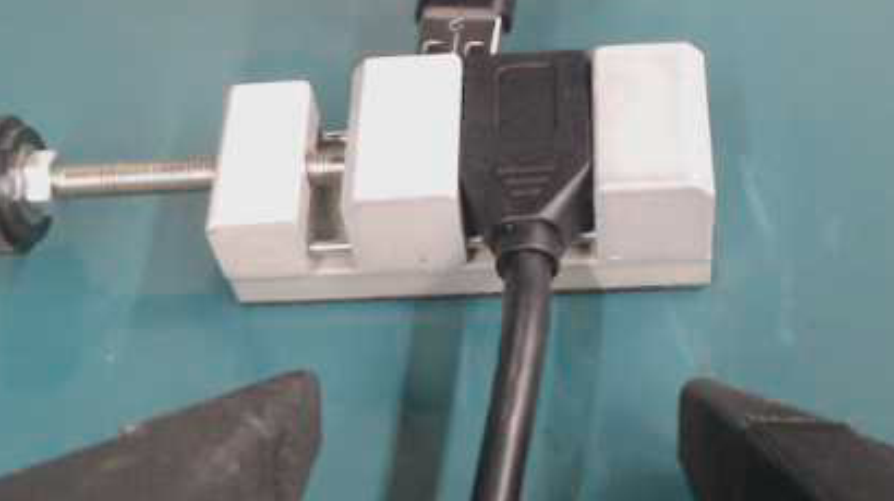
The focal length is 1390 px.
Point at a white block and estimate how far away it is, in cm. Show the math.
Location: (402, 210)
Edges: (399, 57), (404, 271)
Span in the image = √((404 - 399)² + (271 - 57)²) = 214 px
True span ≈ 2.6 cm
Depth = focal length · true span / span in the image = 1390 · 2.6 / 214 = 16.9 cm
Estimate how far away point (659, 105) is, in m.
0.16
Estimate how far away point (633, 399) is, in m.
0.17
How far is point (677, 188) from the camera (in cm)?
15.6
